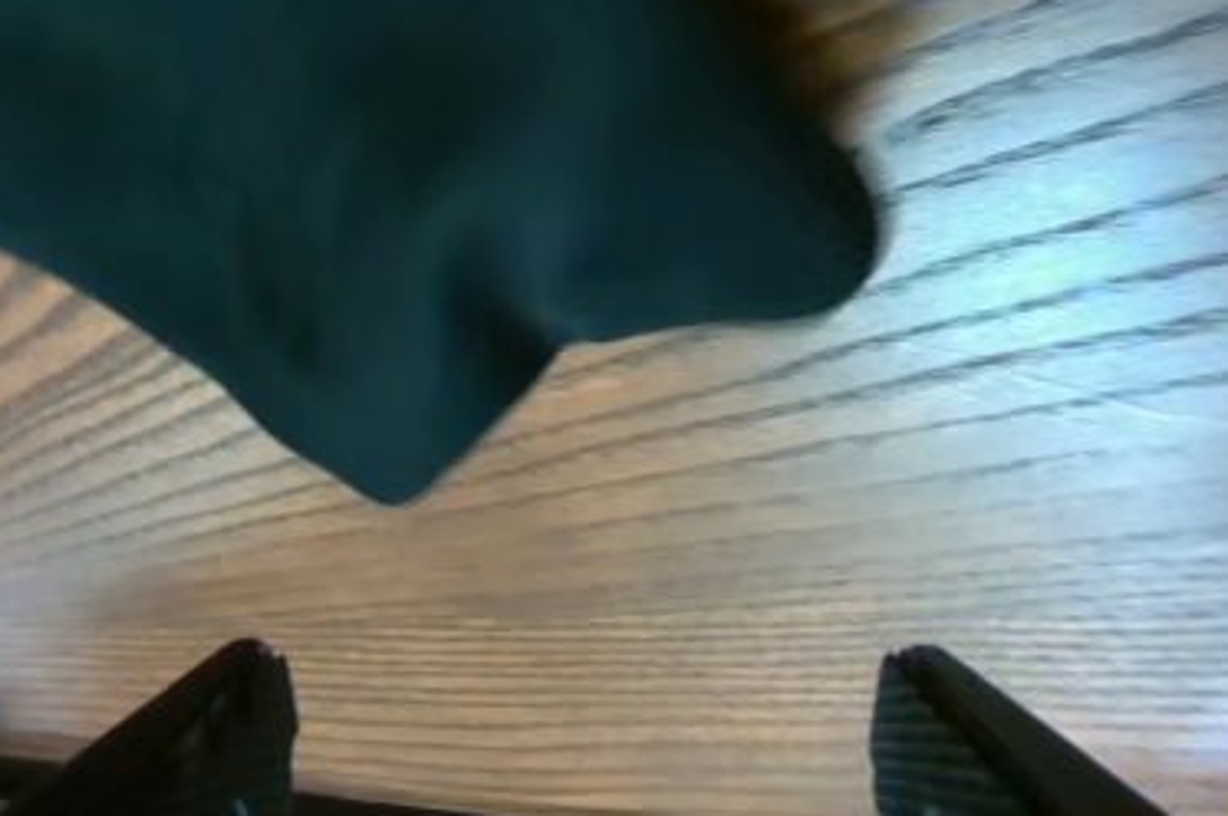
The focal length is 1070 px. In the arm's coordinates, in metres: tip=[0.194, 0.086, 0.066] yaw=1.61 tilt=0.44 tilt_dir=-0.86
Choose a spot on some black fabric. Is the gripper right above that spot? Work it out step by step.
Black fabric: pixel (212, 4)
Spot straight below the gripper: (766, 235)
Offset right in the image ≈ -0.086 m
Offset up in the image ≈ 0.020 m
Image right, in the arm's axes = (cos(yaw), sin(yaw)) = (cos(1.61), sin(1.61)) = (-0.039, 0.999)
Image up, in the arm's axes = (-sin(yaw), cos(yaw)) = (-0.999, -0.039)
Move = offset right · image right + offset up · image up = -0.086 · (-0.039, 0.999) + 0.020 · (-0.999, -0.039) = (-0.017, -0.087) m
Target = tip + move = (0.194, 0.086) + (-0.017, -0.087) = (0.177, -0.001) m
Length of the move = √((-0.017)² + (-0.087)²) = 0.089 m
Lined up (within 0.02 m)? 0.089 ≥ 0.02, so no
